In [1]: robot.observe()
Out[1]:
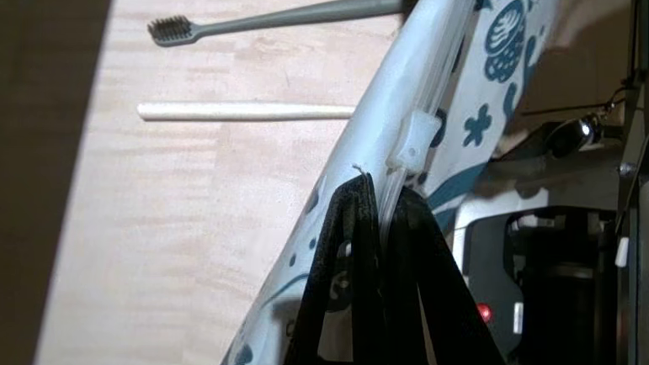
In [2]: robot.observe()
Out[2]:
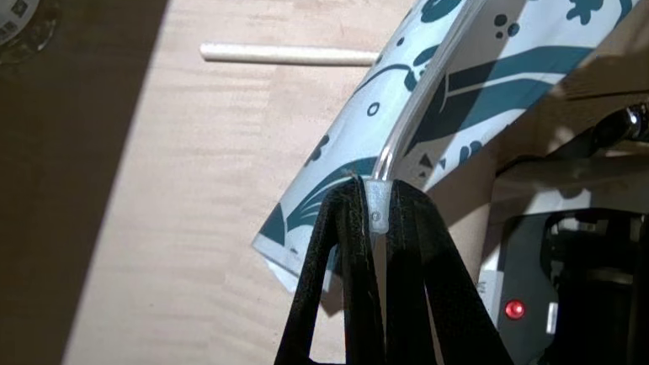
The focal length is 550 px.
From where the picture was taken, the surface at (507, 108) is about 18 centimetres away.
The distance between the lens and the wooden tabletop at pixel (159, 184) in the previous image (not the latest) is 30 centimetres.
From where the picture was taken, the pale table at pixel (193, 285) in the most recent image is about 29 centimetres away.
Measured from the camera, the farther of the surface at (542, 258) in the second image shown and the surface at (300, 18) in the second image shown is the surface at (542, 258) in the second image shown.
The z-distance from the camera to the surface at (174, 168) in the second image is 31 centimetres.
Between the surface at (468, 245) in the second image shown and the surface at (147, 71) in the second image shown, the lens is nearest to the surface at (468, 245) in the second image shown.
